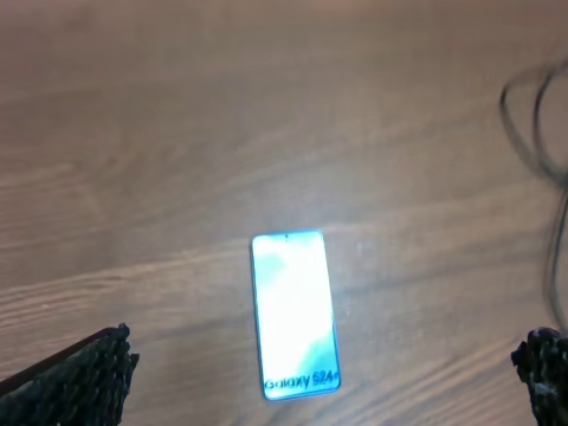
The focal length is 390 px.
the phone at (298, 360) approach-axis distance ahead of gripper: 0.204 m
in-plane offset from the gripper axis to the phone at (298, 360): left by 0.015 m and down by 0.222 m
